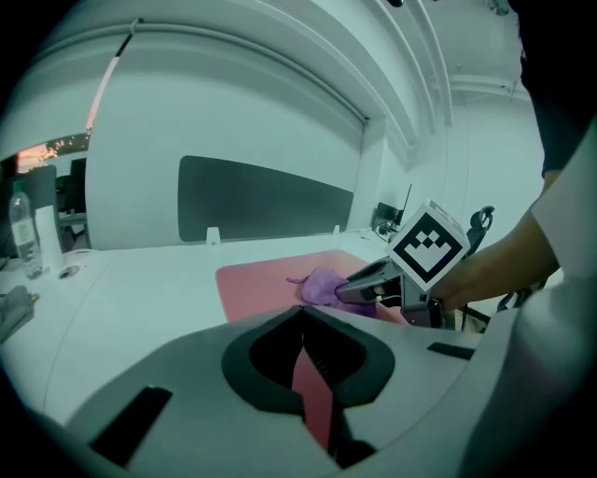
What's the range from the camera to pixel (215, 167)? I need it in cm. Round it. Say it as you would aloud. Thirty-three centimetres
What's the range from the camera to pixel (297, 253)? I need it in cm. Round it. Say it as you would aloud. Forty-four centimetres
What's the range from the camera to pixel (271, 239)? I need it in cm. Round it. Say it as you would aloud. Fifty-three centimetres
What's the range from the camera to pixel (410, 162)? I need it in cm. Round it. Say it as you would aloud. One hundred fifty-seven centimetres
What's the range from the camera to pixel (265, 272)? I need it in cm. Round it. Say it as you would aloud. Thirty centimetres
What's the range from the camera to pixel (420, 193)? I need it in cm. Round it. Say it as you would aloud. One hundred fifty-six centimetres
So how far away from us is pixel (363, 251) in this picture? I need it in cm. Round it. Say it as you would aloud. Fifty-six centimetres
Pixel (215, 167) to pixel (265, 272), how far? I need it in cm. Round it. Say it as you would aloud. Thirty-one centimetres
